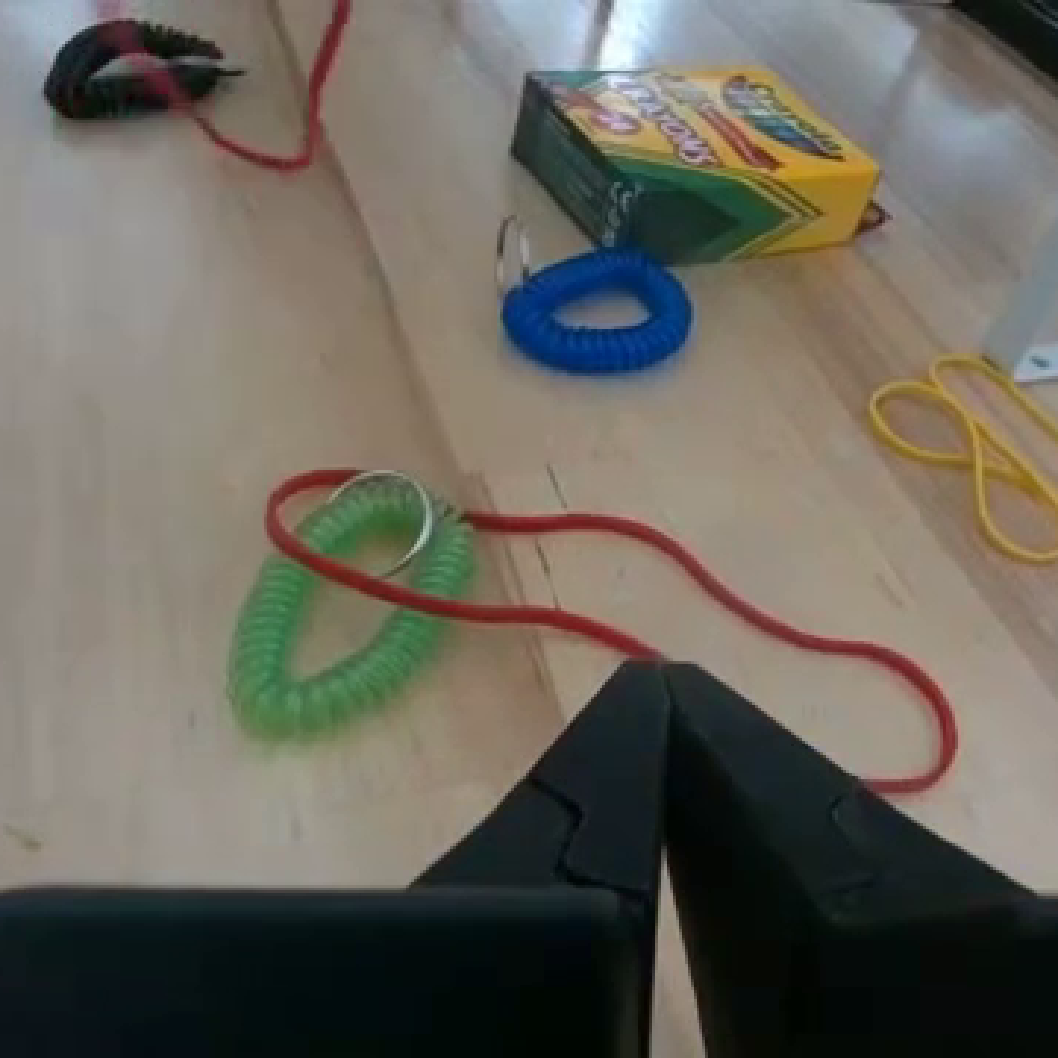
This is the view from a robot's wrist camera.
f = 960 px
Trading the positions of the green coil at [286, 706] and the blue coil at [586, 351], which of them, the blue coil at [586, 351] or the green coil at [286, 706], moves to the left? The blue coil.
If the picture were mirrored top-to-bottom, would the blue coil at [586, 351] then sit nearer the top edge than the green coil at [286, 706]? No.
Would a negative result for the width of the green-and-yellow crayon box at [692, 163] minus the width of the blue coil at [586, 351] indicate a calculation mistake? Yes.
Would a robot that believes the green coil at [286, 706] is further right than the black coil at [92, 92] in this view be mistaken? No.
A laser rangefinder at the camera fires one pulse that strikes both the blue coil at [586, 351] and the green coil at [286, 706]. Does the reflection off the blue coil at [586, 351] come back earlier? No.
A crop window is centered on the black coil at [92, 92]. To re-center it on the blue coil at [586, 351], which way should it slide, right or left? Right.
